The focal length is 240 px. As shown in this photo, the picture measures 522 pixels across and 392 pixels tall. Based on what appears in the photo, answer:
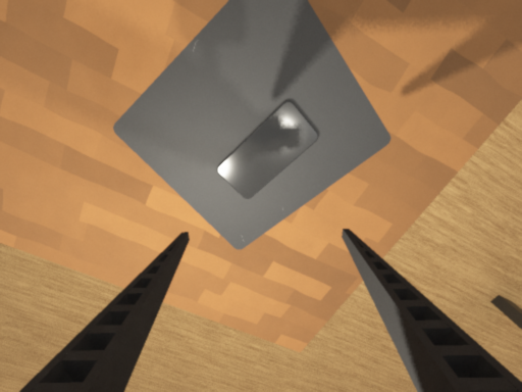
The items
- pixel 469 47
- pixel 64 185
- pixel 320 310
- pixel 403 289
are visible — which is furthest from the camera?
pixel 320 310

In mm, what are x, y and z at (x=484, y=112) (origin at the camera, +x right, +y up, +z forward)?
(301, 112, 320)

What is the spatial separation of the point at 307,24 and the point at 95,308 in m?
1.98

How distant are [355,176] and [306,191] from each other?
75 mm

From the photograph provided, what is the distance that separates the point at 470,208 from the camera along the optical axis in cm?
130.7

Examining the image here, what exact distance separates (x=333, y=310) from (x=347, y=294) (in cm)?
4.6

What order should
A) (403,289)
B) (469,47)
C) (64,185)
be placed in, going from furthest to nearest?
(64,185)
(469,47)
(403,289)

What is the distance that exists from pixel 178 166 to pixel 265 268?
22.3cm

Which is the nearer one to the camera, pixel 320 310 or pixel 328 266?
pixel 328 266

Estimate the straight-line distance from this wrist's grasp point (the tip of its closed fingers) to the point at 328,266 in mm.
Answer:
299

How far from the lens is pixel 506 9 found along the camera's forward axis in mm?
277

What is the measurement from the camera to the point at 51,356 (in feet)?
5.81

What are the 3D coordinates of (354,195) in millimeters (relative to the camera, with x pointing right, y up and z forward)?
(143, 1, 366)

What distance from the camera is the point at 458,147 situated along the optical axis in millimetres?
338

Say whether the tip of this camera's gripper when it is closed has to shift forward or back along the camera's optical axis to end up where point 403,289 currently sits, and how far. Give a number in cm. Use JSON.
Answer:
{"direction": "back", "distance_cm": 5.6}

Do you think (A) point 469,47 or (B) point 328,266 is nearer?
(A) point 469,47

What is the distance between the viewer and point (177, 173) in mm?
352

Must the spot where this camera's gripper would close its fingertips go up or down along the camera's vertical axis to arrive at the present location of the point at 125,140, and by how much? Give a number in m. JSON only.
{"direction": "up", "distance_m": 0.102}

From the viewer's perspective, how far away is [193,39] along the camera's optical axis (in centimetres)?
28.8

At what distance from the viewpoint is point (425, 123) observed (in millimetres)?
326

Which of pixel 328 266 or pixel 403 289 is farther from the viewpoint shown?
pixel 328 266

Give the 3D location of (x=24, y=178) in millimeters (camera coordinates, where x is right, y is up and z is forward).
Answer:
(-354, 25, 356)

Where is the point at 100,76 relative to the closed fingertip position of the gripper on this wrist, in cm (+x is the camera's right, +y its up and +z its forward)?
(-20.7, 17.8, 14.4)

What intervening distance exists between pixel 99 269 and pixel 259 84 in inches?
16.03

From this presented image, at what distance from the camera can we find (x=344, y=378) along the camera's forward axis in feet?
6.13

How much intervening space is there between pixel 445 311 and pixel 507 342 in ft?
1.99

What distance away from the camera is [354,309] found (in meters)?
1.59
